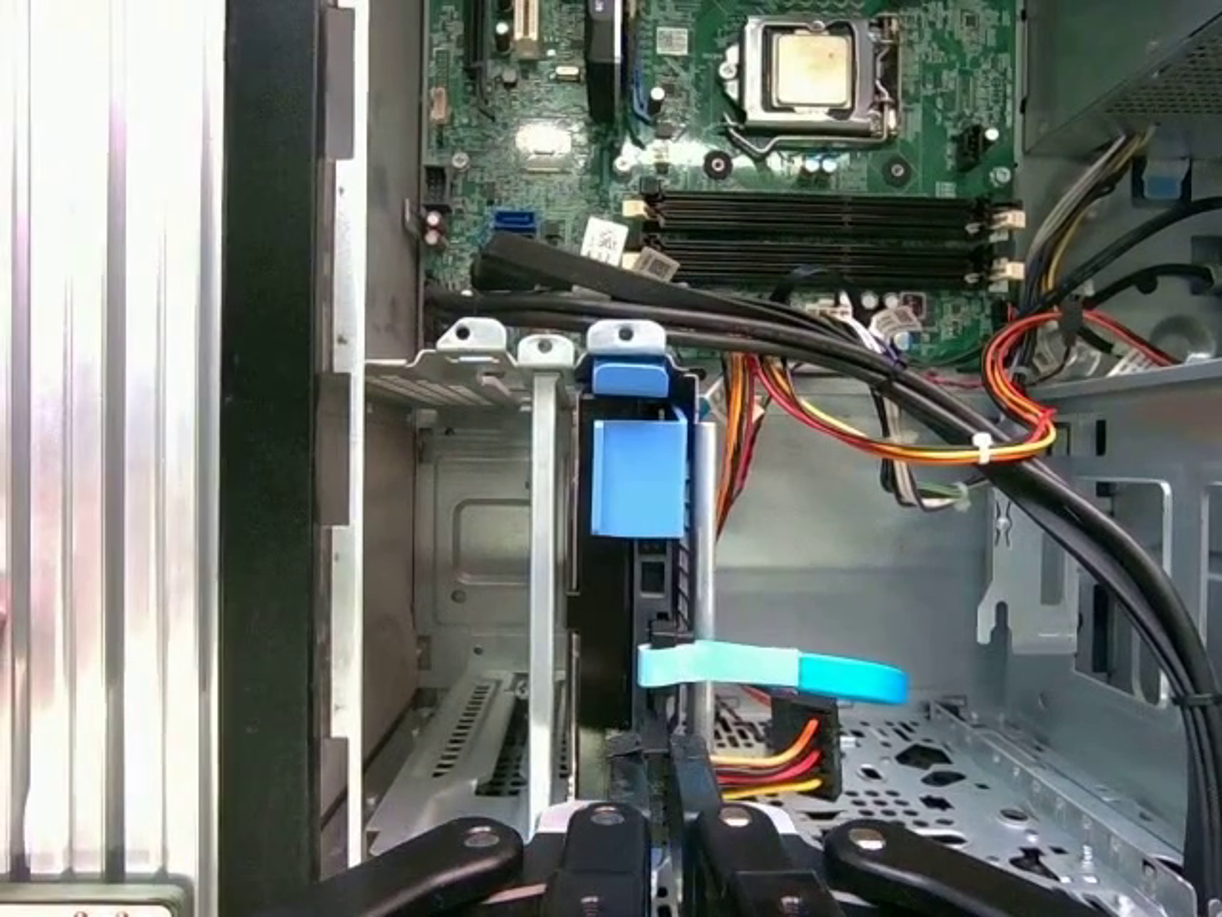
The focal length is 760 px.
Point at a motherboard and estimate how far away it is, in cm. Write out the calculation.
Pixel: (722, 144)
Edges: (426, 183), (1011, 183)
Size in pixels = 1011 - 426 = 585 px
Real size ~ 24.0 cm
Distance = focal length * real size / size in pixels = 760 * 24.0 / 585 = 31.2 cm
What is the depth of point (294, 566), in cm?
15.0
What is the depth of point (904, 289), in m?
0.309
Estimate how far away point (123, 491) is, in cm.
32.2
